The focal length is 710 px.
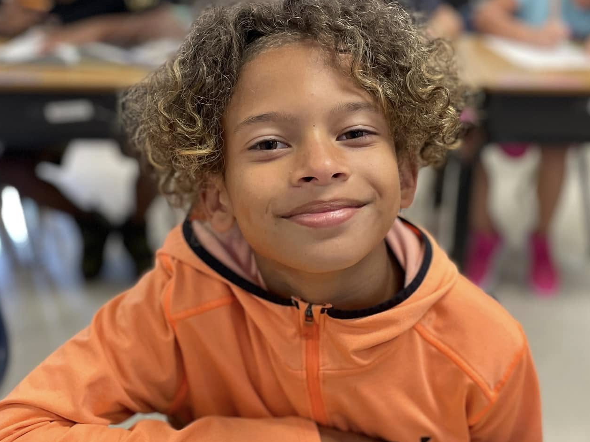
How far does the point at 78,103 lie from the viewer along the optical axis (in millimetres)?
2063

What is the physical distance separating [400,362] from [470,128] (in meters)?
0.95

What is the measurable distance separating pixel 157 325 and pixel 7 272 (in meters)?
1.92

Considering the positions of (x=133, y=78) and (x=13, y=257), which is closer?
(x=133, y=78)

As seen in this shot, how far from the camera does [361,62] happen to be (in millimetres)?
669

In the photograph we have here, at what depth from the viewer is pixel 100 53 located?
221cm

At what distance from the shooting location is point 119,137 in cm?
205

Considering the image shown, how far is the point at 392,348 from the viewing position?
75 cm

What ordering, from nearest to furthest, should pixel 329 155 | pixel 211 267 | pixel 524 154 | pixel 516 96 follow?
pixel 329 155 < pixel 211 267 < pixel 516 96 < pixel 524 154

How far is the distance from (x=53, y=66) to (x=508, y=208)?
6.06 feet

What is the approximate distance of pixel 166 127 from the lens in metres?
0.73

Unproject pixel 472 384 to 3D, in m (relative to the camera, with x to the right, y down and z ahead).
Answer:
(0.19, 0.17, 0.76)

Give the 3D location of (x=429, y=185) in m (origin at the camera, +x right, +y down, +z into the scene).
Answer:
(0.53, -0.14, 2.79)

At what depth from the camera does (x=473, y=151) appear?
2.12 metres

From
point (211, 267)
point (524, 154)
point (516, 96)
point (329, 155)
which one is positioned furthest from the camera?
point (524, 154)

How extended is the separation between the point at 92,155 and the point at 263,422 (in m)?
2.96

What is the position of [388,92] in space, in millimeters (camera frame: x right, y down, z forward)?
(91, -125, 691)

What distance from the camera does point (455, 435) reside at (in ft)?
2.65

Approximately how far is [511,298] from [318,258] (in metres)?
1.83

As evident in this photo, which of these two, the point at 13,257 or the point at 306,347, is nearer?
the point at 306,347

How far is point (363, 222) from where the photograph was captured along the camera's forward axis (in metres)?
0.67

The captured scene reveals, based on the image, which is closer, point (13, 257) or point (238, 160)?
point (238, 160)

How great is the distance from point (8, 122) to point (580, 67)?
1710mm
